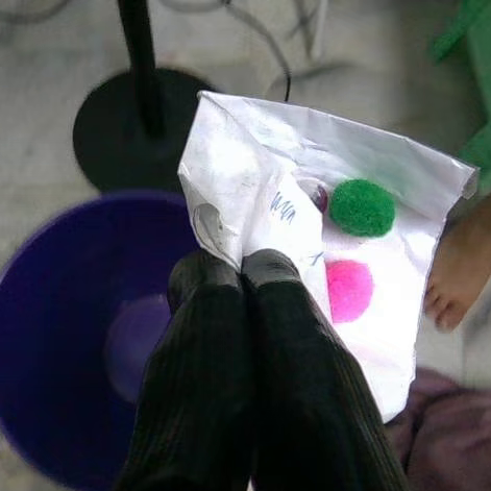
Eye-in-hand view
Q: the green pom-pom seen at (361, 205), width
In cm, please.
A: 2.1 cm
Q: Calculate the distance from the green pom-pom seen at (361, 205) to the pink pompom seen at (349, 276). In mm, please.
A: 24 mm
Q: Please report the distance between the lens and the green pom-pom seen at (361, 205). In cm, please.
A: 13.9 cm
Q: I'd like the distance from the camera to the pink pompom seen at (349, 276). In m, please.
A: 0.137 m
